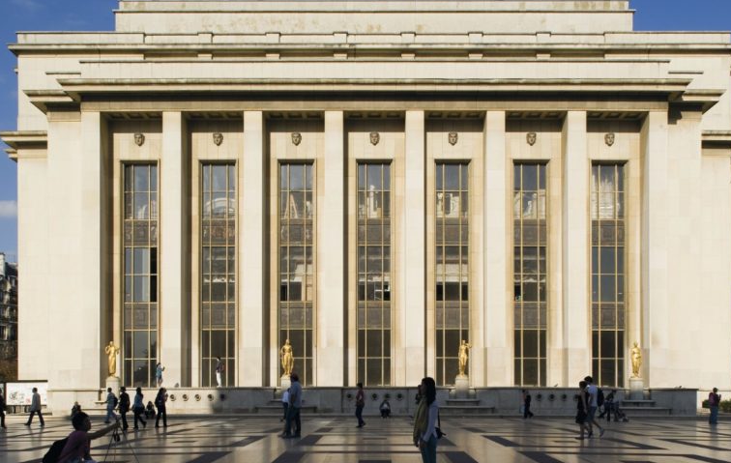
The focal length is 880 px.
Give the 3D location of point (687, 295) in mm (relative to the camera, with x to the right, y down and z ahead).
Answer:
(19675, 3890, 53552)

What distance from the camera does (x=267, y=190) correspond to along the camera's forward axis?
5386 cm

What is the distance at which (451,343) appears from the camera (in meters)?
53.6

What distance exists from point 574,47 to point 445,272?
1685cm

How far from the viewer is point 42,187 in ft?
193

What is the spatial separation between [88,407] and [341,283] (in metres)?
15.7

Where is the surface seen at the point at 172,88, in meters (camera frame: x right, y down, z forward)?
(-11.38, -8.44, 51.81)

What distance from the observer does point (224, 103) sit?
52.7 m

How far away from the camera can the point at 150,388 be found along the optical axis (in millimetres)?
50895

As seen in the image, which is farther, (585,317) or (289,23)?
(289,23)

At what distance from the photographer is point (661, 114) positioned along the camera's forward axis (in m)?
52.1

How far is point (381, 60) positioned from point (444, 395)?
2031 cm

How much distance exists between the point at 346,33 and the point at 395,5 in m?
5.27

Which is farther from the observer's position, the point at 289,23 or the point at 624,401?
the point at 289,23

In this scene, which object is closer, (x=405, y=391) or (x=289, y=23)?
(x=405, y=391)

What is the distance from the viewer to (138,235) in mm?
53945

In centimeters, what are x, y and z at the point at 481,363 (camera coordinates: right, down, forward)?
(690, 790, 5253)

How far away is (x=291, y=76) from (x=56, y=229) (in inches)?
685

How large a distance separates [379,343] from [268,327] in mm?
6804

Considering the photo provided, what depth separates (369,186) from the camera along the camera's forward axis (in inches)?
2148

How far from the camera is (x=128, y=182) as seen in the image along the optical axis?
54438mm
